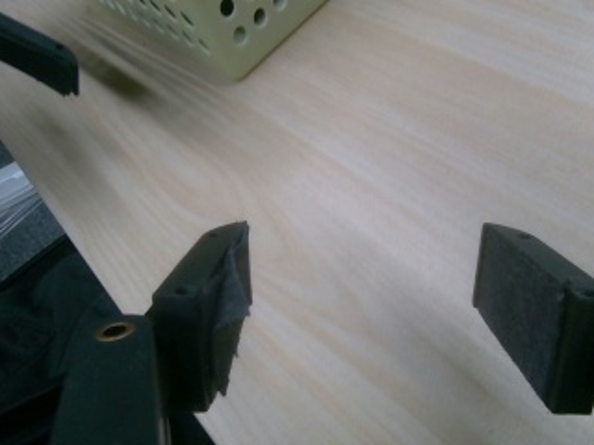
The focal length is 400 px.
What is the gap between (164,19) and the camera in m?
0.223

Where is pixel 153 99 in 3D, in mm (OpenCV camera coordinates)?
(-83, -72, 241)

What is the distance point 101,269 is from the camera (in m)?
0.192

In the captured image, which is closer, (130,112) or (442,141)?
(442,141)

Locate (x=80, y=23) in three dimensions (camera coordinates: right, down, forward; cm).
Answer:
(-16.0, -14.8, 31.0)

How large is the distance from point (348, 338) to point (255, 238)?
5.9 cm

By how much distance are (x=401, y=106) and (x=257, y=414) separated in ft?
0.468

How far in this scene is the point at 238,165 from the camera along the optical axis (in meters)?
0.197

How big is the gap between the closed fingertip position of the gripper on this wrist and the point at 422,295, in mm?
46

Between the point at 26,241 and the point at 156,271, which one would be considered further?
the point at 26,241

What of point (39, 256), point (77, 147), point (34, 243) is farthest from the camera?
point (34, 243)

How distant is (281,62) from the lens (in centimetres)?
22.3

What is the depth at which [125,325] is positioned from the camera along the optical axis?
0.221ft

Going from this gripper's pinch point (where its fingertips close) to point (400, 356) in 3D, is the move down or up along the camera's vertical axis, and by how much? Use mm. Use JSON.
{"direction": "down", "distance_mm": 39}

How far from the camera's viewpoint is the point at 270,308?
0.158 m

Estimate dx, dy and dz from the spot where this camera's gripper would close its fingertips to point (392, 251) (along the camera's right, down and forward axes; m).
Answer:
(0.020, 0.005, 0.042)

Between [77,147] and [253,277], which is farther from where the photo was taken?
[77,147]

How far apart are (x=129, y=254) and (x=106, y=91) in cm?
12.5

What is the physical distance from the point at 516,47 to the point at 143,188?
193 mm

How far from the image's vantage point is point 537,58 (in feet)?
0.571

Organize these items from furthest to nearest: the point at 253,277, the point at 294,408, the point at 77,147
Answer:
the point at 77,147, the point at 253,277, the point at 294,408

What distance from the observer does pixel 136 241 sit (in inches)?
7.64

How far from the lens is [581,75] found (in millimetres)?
163

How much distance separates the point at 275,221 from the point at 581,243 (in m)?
0.116

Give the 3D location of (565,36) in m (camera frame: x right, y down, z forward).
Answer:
(0.123, -0.086, 0.175)

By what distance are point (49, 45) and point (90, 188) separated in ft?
0.230

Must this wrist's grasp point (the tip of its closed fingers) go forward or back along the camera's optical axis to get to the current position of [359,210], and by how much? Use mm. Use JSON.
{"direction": "forward", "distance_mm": 54}
